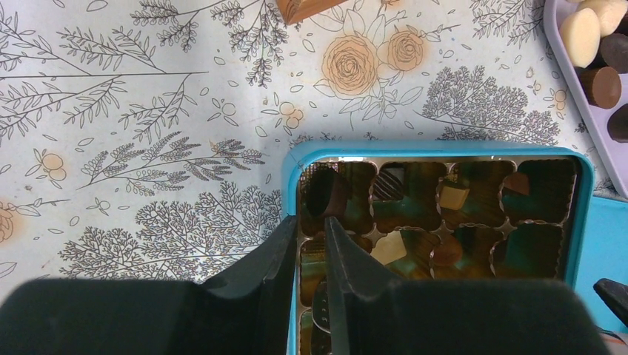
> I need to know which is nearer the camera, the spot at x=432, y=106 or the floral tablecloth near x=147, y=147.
The floral tablecloth near x=147, y=147
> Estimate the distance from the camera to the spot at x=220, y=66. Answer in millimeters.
193 mm
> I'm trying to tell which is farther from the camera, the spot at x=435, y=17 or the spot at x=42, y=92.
The spot at x=435, y=17
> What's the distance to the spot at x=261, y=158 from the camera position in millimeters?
210 mm
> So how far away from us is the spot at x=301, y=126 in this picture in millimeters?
211 mm
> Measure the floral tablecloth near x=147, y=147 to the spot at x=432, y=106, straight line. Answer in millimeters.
194 mm
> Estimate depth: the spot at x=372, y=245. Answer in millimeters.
192 mm
